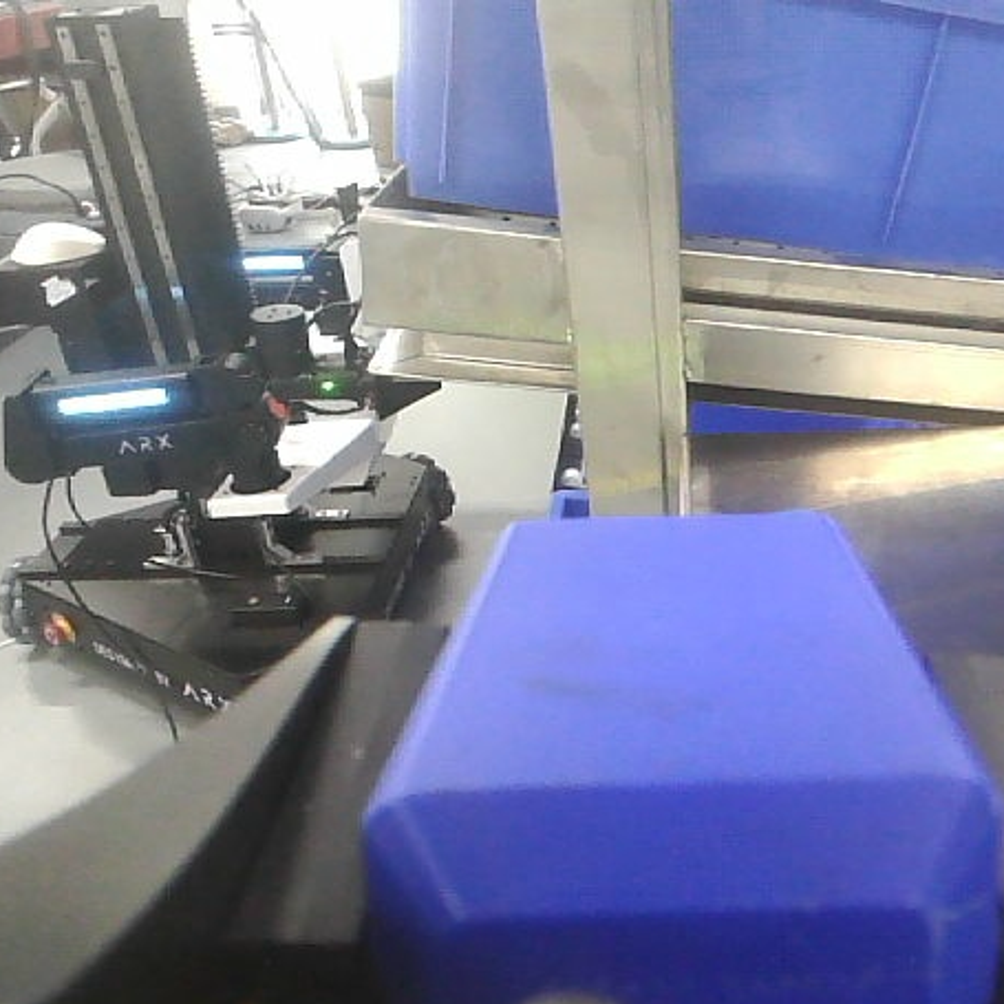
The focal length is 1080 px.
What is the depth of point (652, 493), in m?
0.663
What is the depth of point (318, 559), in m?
1.535
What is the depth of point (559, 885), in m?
0.069
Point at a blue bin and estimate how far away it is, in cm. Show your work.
Location: (682, 793)
Edge pixels: (378, 785), (994, 785)
Size in pixels = 994 - 378 = 616 px
Actual size: about 4.1 cm
Depth = focal length * actual size / size in pixels = 1080 * 4.1 / 616 = 7.2 cm
